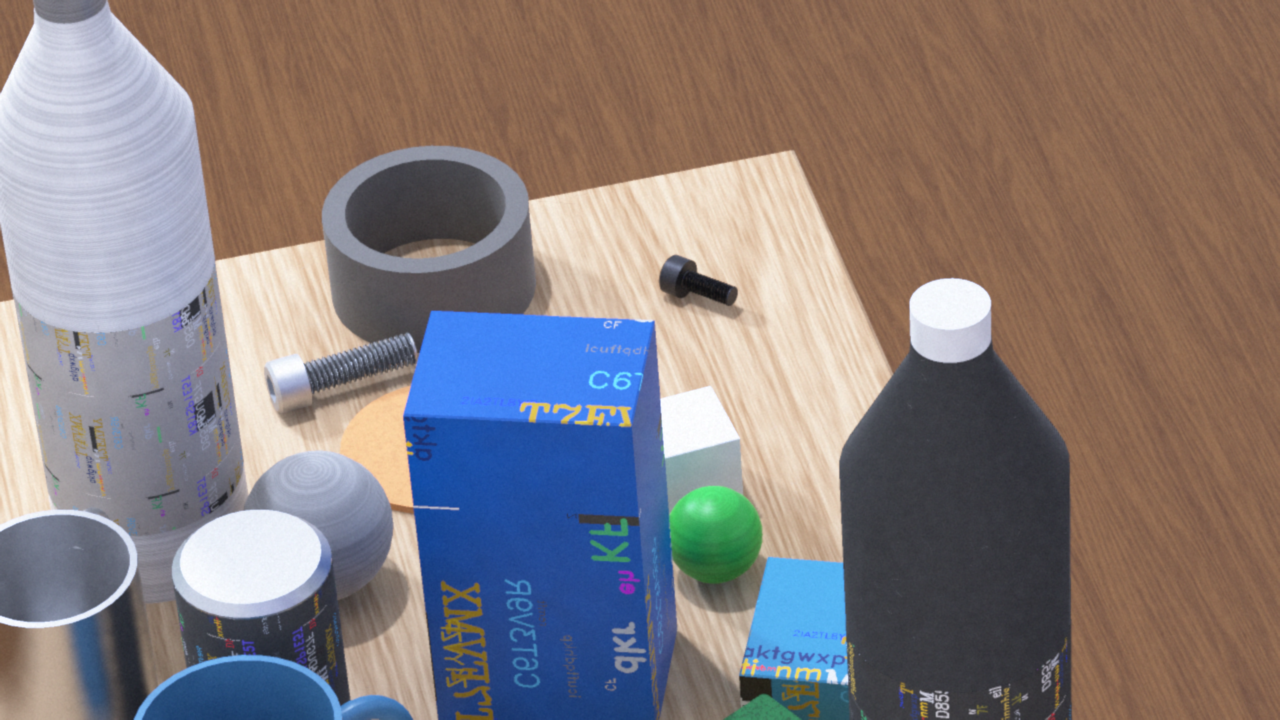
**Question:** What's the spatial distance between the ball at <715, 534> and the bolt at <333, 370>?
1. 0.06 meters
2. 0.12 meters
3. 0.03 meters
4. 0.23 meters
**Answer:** 4

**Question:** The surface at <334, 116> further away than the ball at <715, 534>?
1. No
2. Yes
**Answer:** 2

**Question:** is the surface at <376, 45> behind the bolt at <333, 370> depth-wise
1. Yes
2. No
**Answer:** 1

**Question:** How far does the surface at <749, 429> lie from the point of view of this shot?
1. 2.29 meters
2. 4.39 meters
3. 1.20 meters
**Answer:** 1

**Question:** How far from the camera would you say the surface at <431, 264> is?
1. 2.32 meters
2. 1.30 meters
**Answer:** 1

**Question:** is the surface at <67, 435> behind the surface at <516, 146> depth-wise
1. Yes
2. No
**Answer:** 2

